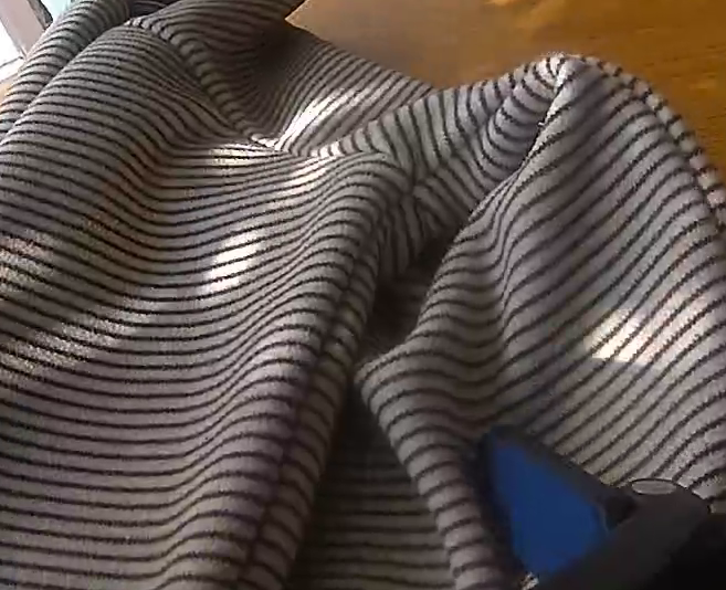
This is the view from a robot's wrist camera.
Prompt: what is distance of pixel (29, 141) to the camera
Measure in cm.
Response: 18 centimetres

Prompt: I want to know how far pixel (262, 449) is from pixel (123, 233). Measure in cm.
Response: 7 centimetres

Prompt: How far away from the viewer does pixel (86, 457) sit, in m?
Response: 0.14 metres

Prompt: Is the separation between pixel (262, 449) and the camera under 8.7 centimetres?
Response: no

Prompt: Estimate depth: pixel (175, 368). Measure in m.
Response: 0.16 metres

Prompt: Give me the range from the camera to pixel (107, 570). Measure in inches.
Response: 5 inches

